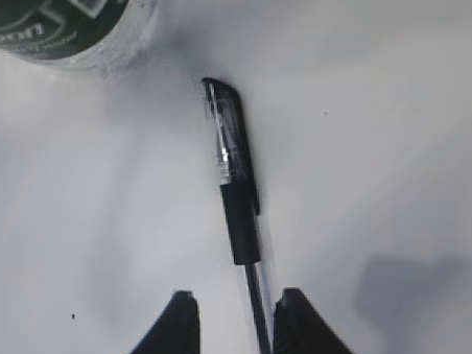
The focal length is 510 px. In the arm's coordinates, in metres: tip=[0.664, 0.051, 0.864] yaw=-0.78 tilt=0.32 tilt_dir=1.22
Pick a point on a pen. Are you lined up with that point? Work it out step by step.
Pen: pixel (235, 191)
Spot straight below the gripper: (255, 244)
Gap right in the picture ≈ -0.008 m
Gap up in the picture ≈ 0.019 m
Picture right, in the arm's axes = (cos(yaw), sin(yaw)) = (cos(-0.78), sin(-0.78)) = (0.711, -0.703)
Picture up, in the arm's axes = (-sin(yaw), cos(yaw)) = (0.703, 0.711)
Move = gap right × picture right + gap up × picture up = -0.008 × (0.711, -0.703) + 0.019 × (0.703, 0.711) = (0.008, 0.019) m
Goal = tip + move = (0.664, 0.051) + (0.008, 0.019) = (0.672, 0.070) m
Length of the move = √(0.008² + 0.019²) = 0.021 m
Lined up (within 0.02 m)? 0.021 ≥ 0.02, so no
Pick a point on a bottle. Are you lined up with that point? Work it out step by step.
Bottle: pixel (39, 8)
Spot straight below the gripper: (255, 244)
Gap right in the picture ≈ -0.053 m
Gap up in the picture ≈ 0.072 m
Picture right, in the arm's axes = (cos(yaw), sin(yaw)) = (cos(-0.78), sin(-0.78)) = (0.711, -0.703)
Picture up, in the arm's axes = (-sin(yaw), cos(yaw)) = (0.703, 0.711)
Move = gap right × picture right + gap up × picture up = -0.053 × (0.711, -0.703) + 0.072 × (0.703, 0.711) = (0.013, 0.088) m
Goal = tip + move = (0.664, 0.051) + (0.013, 0.088) = (0.677, 0.139) m
Length of the move = √(0.013² + 0.088²) = 0.089 m
Lined up (within 0.02 m)? 0.089 ≥ 0.02, so no
